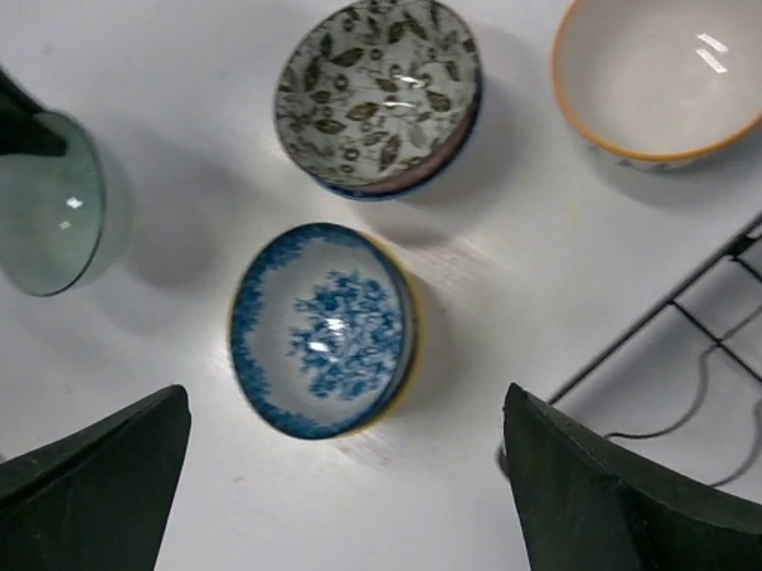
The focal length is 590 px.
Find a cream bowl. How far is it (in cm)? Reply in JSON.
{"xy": [674, 65], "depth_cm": 33.2}
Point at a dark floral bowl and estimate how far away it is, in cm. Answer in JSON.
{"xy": [378, 94], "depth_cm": 36.5}
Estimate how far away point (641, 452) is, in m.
0.33
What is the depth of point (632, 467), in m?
0.09
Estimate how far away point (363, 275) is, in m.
0.35
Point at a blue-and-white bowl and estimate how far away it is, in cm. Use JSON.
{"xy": [323, 329], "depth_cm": 37.1}
